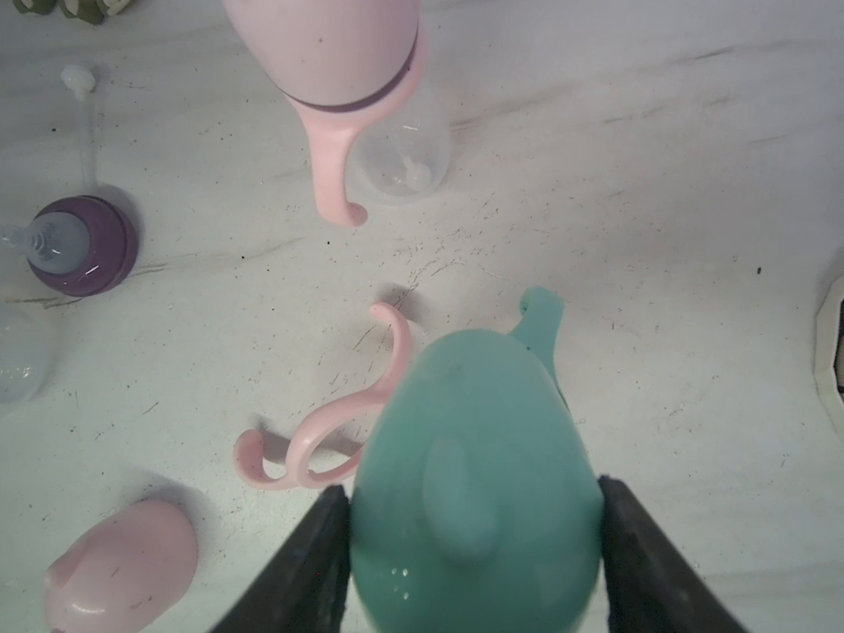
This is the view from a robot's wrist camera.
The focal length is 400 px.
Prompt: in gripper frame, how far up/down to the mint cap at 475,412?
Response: 2.3 cm up

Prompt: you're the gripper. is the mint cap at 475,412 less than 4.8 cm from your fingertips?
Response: yes

